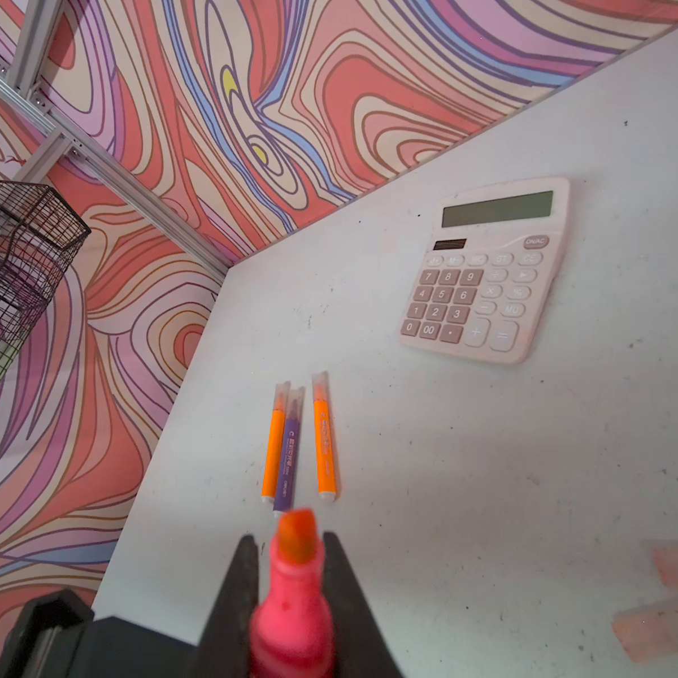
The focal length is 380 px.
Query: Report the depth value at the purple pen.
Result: Approximately 397 mm.
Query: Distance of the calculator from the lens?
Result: Approximately 325 mm.
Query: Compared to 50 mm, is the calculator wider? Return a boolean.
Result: True
